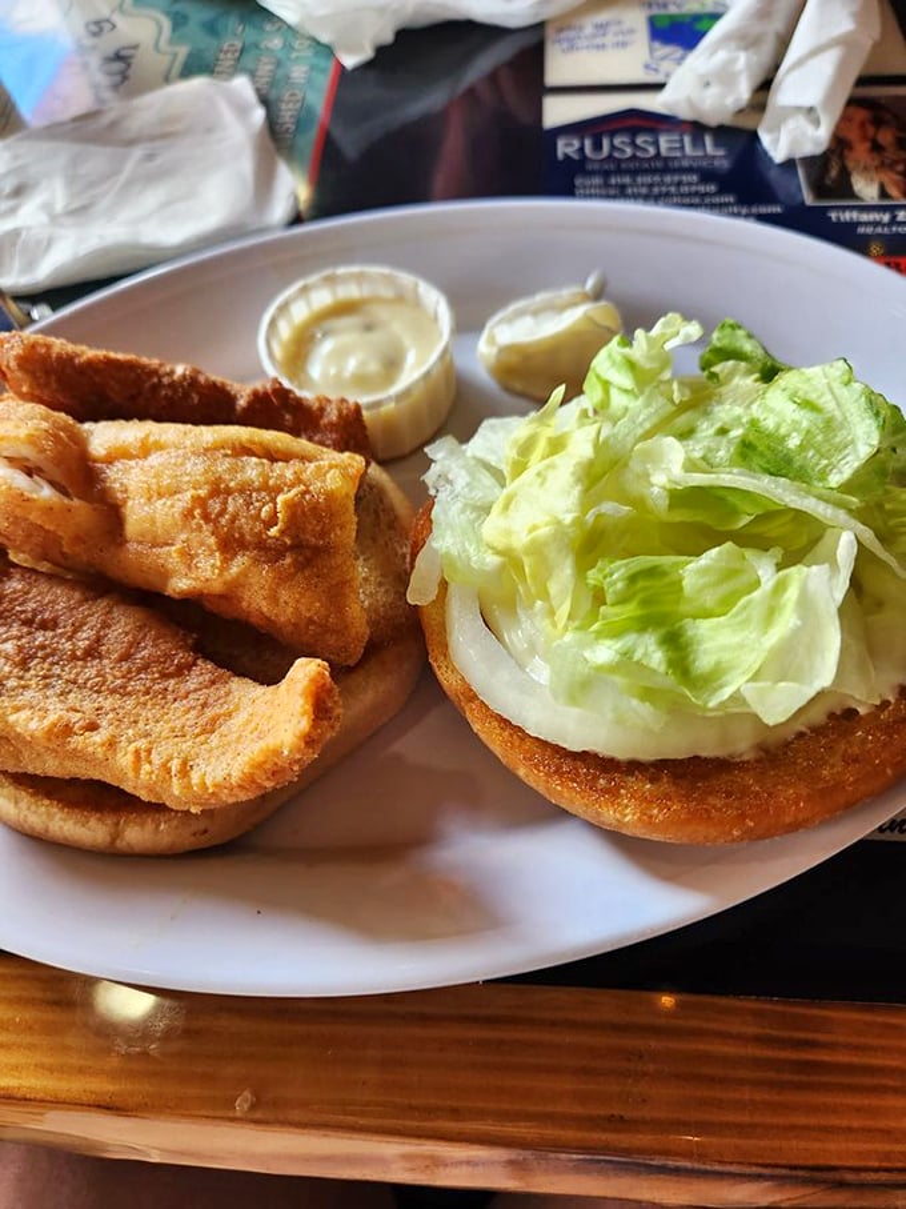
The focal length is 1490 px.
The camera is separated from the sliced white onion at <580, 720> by 12 in.
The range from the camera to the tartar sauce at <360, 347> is 16 in.
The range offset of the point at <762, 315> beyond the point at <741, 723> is 4 in.
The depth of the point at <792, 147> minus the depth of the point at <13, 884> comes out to 6 in.
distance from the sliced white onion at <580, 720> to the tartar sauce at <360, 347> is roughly 6 in
